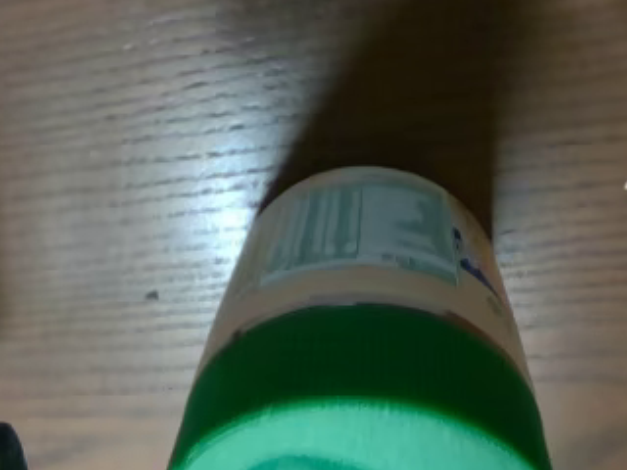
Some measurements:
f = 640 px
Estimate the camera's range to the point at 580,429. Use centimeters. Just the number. 19.5
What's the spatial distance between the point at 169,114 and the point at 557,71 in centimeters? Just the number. 9.2
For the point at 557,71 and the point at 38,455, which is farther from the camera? point at 38,455
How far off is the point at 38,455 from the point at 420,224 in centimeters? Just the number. 17.0
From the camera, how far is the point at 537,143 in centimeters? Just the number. 15.2
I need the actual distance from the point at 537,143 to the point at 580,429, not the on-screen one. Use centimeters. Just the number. 9.8
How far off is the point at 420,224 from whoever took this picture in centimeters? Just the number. 13.0
